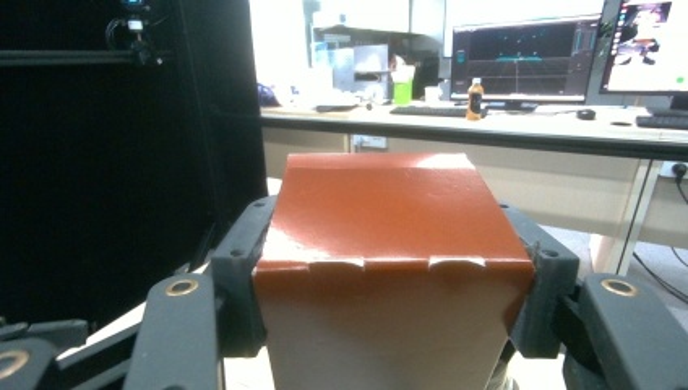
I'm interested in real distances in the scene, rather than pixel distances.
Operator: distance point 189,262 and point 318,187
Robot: The real-world distance between point 189,262 and point 318,187 is approximately 1.68 m.
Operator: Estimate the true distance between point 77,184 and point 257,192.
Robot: The actual distance between point 77,184 and point 257,192 is close to 0.63 m.
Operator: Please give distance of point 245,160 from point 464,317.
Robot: Point 245,160 and point 464,317 are 1.49 m apart.
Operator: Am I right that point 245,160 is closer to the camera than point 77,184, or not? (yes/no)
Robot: no
